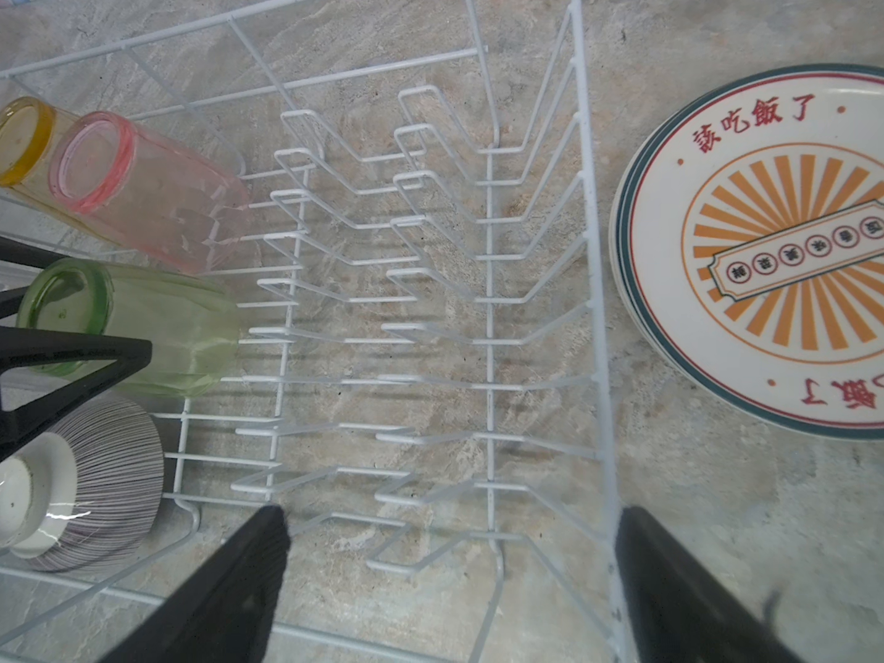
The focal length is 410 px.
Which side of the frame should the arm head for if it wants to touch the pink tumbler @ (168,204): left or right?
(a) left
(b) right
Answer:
(a) left
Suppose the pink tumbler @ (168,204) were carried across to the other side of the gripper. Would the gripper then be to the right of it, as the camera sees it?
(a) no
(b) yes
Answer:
(a) no
